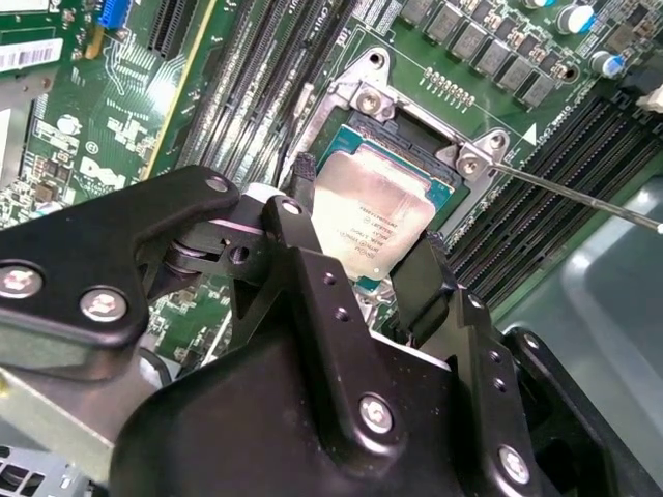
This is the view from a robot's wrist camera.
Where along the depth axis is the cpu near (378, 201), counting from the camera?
About 14.1 cm
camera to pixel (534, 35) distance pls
About 13.9 cm
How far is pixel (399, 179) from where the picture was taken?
About 14.0 cm
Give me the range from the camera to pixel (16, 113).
About 15.7 cm
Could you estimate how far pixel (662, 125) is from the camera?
About 14.1 cm
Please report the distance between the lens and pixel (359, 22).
About 14.0 cm
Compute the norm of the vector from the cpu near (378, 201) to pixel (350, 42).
About 5.7 cm
